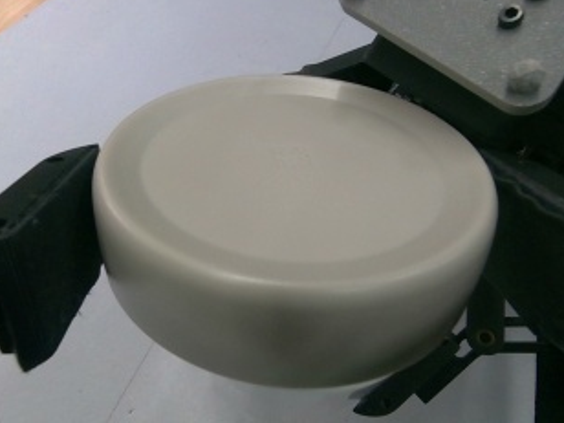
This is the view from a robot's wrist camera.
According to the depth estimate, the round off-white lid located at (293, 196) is 0.07 meters from the camera.
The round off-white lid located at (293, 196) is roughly 0.07 meters across.
